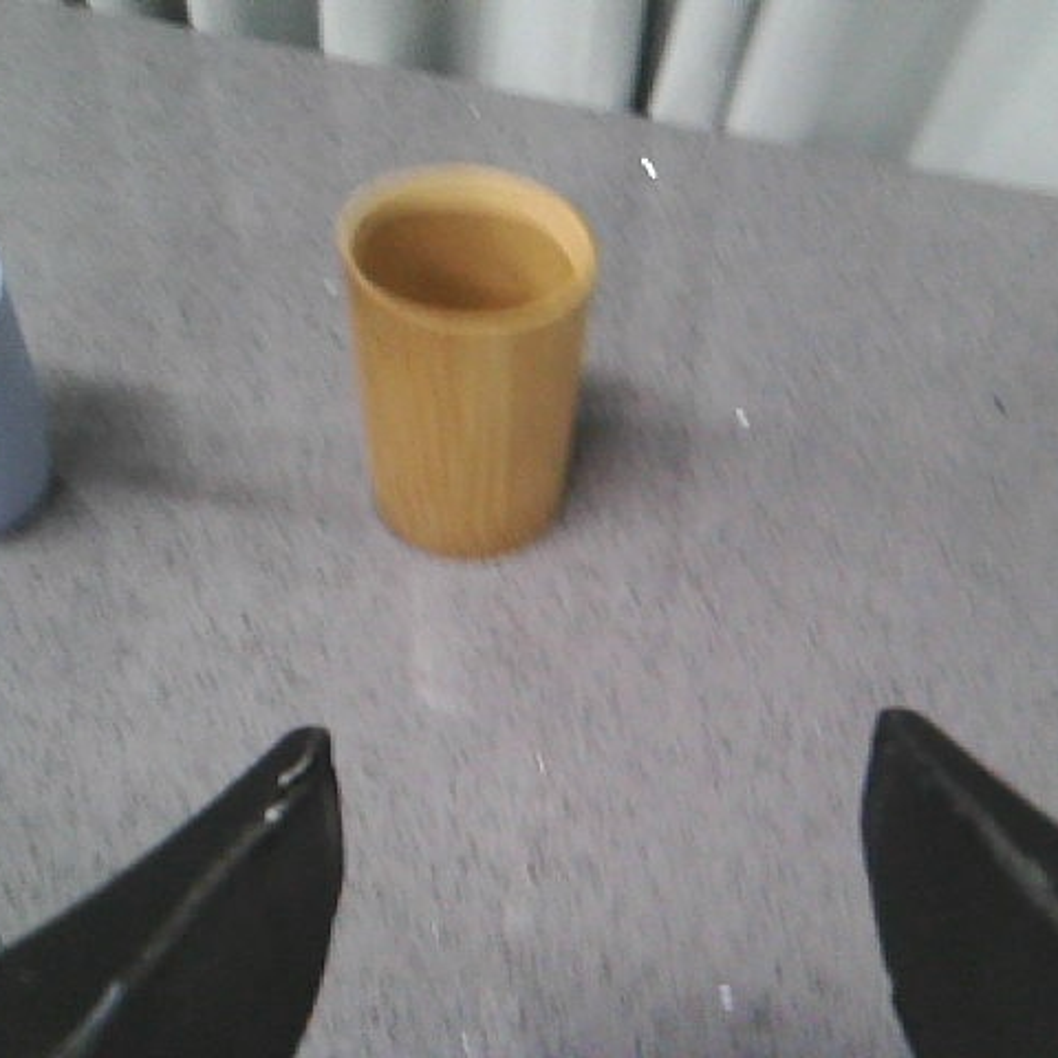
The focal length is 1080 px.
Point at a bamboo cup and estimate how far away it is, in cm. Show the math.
Position in the image: (470, 263)
Edge pixels: (455, 167), (510, 549)
Apparent size = √((510 − 455)² + (549 − 167)²) = 386 px
Physical size ≈ 14.1 cm
Depth = focal length × physical size ÷ apparent size = 1080 × 14.1 ÷ 386 = 39.5 cm
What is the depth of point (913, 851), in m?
0.100
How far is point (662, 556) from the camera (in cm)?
43.5
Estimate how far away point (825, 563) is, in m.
0.442
